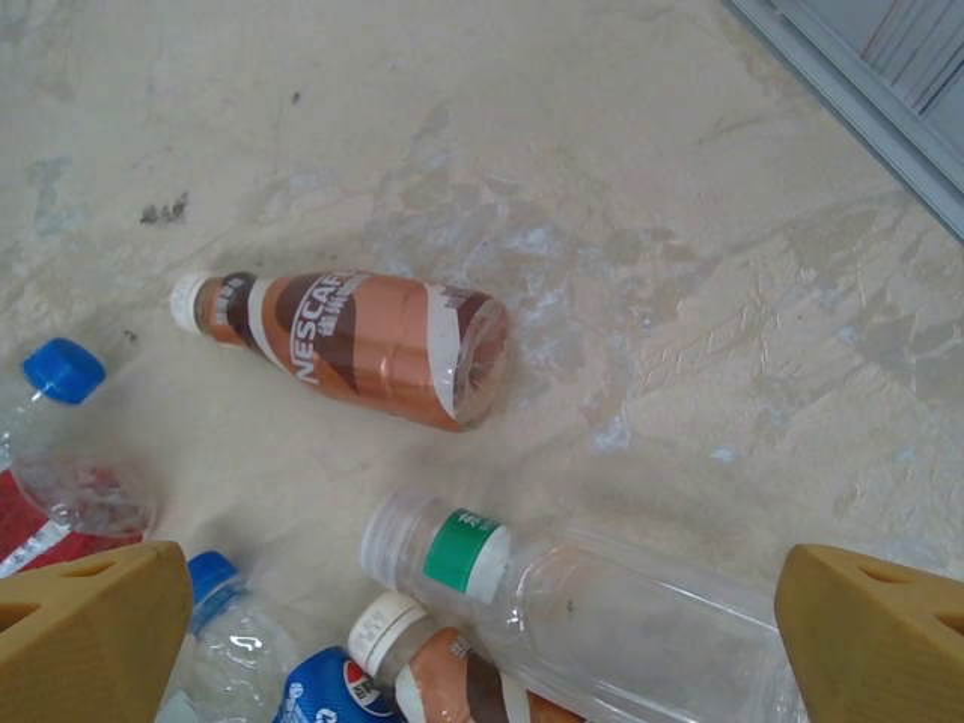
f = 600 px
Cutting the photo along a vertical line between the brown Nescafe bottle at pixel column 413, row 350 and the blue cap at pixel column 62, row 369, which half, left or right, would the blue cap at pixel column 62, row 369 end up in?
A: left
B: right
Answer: A
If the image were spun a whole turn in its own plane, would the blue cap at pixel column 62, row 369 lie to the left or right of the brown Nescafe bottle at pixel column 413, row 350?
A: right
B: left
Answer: B
